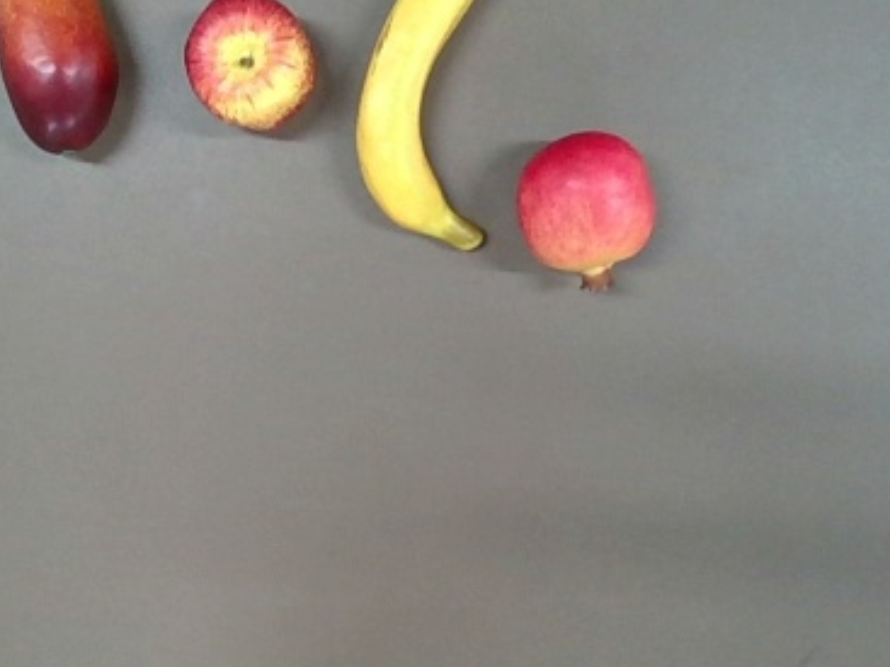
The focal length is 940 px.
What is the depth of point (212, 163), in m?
0.586
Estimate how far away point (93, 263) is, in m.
0.608
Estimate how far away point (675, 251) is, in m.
0.570
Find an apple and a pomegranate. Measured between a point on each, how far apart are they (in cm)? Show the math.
Apple: pixel (248, 47), depth ~ 50.9 cm
Pomegranate: pixel (583, 192), depth ~ 50.2 cm
Difference across the image ~ 19.7 cm
Depth difference = 50.9 - 50.2 = 0.7 cm
Total distance = sqrt(difference across the image**2 + depth difference**2) = sqrt(19.7**2 + 0.7**2) = 19.7 cm
